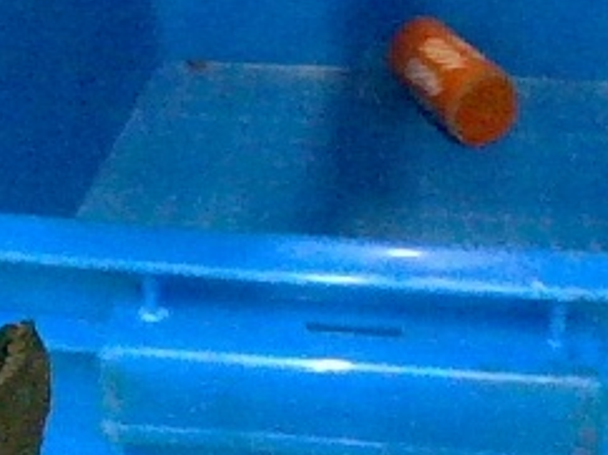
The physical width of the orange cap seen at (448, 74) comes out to 1.7 inches.
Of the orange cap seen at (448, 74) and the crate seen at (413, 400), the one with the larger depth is the orange cap.
